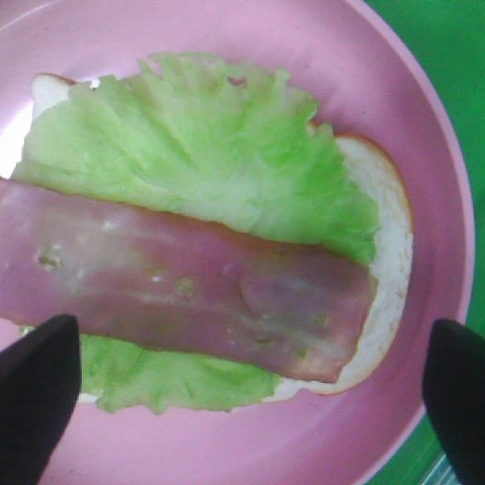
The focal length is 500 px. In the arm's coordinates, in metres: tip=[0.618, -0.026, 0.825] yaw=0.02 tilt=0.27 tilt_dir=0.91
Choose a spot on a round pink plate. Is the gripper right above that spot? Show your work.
Round pink plate: pixel (341, 53)
Where the gripper would land: (232, 306)
Gap right in the picture ≈ 0.040 m
Gap up in the picture ≈ 0.080 m
Picture right, in the arm's axes = (cos(yaw), sin(yaw)) = (cos(0.02), sin(0.02)) = (1.000, 0.020)
Picture up, in the arm's axes = (-sin(yaw), cos(yaw)) = (-0.020, 1.000)
Move = gap right × picture right + gap up × picture up = 0.040 × (1.000, 0.020) + 0.080 × (-0.020, 1.000) = (0.038, 0.081) m
Target = tip + move = (0.618, -0.026) + (0.038, 0.081) = (0.656, 0.055) m
Distance to move = √(0.038² + 0.081²) = 0.089 m
Lined up (within 0.02 m)? 0.089 ≥ 0.02, so no
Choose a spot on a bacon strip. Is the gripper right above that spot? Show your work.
Bacon strip: pixel (157, 280)
Where the gripper would land: (232, 306)
Gap right in the picture ≈ -0.023 m
Gap up in the picture ≈ 0.008 m
Picture right, in the arm's axes = (cos(yaw), sin(yaw)) = (cos(0.02), sin(0.02)) = (1.000, 0.020)
Picture up, in the arm's axes = (-sin(yaw), cos(yaw)) = (-0.020, 1.000)
Move = gap right × picture right + gap up × picture up = -0.023 × (1.000, 0.020) + 0.008 × (-0.020, 1.000) = (-0.023, 0.008) m
Target = tip + move = (0.618, -0.026) + (-0.023, 0.008) = (0.595, -0.018) m
Distance to move = √((-0.023)² + 0.008²) = 0.024 m
Lined up (within 0.02 m)? 0.024 ≥ 0.02, so no
